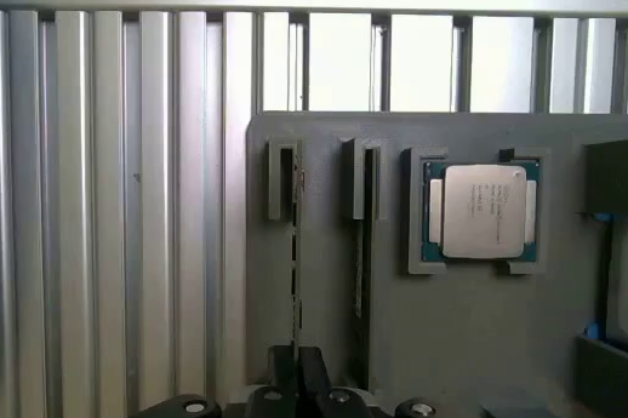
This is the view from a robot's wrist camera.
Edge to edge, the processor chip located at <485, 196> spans 3.9 cm.
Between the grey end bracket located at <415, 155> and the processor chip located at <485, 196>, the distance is 3.6 cm.
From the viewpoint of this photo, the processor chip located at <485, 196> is 21.2 cm away.
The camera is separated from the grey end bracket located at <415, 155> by 21.4 cm.
